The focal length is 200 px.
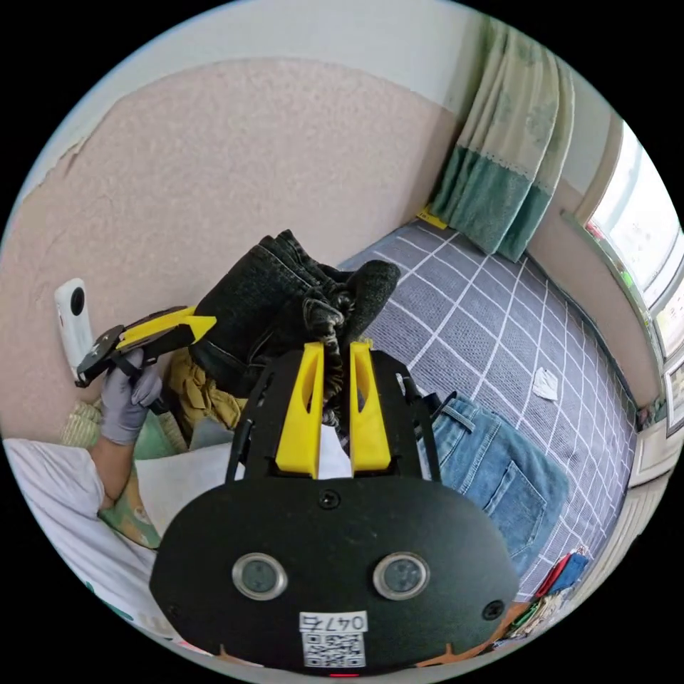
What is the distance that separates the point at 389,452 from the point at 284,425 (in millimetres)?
40

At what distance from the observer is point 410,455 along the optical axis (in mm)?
61

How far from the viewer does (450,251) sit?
75.2cm

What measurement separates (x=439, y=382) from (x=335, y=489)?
54.2 cm

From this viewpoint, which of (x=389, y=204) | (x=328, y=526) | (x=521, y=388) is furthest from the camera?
(x=389, y=204)

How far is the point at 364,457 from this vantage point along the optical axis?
0.06m

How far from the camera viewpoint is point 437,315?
60.5cm

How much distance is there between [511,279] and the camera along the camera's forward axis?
2.313 feet

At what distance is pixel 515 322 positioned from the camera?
608 millimetres

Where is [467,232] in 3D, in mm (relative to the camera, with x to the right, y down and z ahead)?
(604, -562, 773)

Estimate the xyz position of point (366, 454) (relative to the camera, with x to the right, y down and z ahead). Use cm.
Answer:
(0.8, 3.6, 6.3)

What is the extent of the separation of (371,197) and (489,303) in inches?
22.83

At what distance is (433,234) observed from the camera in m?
0.80

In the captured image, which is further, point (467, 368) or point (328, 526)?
point (467, 368)

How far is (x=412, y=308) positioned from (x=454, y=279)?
25.6 cm

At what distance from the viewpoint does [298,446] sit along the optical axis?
64 millimetres

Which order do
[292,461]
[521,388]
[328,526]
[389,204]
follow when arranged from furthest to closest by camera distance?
1. [389,204]
2. [521,388]
3. [292,461]
4. [328,526]

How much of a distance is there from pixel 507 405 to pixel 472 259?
63.0 centimetres

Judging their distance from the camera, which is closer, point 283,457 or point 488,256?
point 283,457

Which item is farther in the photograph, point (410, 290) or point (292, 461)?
point (410, 290)

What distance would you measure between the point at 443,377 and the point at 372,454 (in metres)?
0.54

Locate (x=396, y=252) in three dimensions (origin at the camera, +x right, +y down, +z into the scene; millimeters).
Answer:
(209, -379, 728)

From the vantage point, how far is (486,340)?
573 mm
